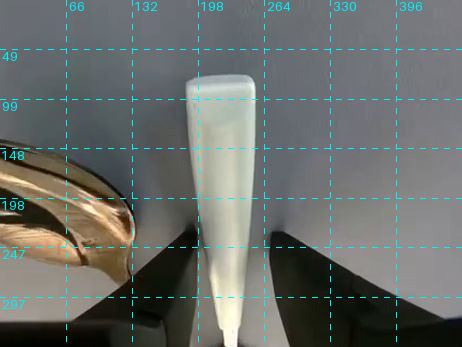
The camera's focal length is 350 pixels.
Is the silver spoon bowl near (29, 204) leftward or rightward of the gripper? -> left
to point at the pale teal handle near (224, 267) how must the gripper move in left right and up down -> 6 mm left / 1 mm down
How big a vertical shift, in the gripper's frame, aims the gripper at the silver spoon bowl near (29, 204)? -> 22 mm up
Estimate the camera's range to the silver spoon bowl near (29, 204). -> 89 mm
